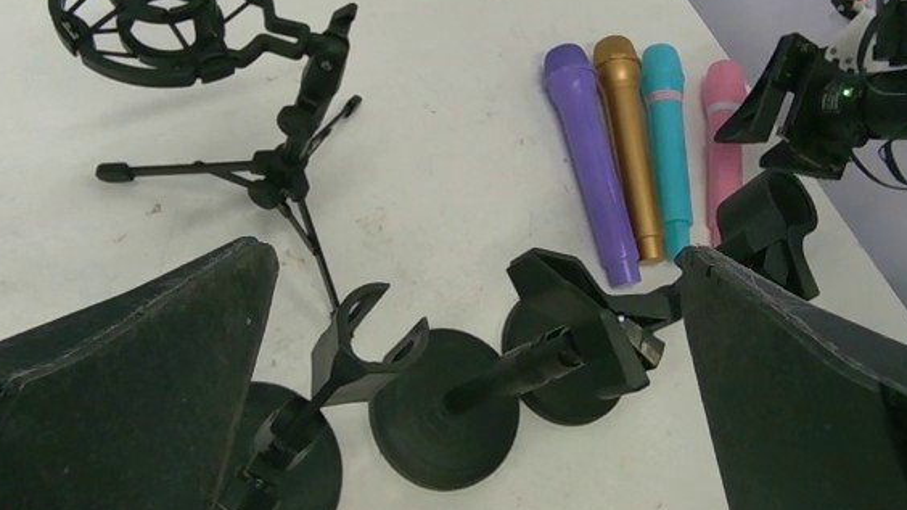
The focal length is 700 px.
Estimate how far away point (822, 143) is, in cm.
60.9
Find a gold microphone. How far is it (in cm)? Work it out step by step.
Pixel: (618, 60)
Opposite edges: (611, 35), (660, 259)
Apparent span = sqrt((660 - 611)^2 + (259 - 35)^2) = 229 px
Actual span ≈ 23.0 cm
Depth = focal length * actual span / apparent span = 700 * 23.0 / 229 = 70.3 cm
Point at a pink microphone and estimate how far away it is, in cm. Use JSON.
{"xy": [726, 84], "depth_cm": 75.8}
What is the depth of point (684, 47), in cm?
81.1
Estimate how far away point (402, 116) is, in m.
0.595
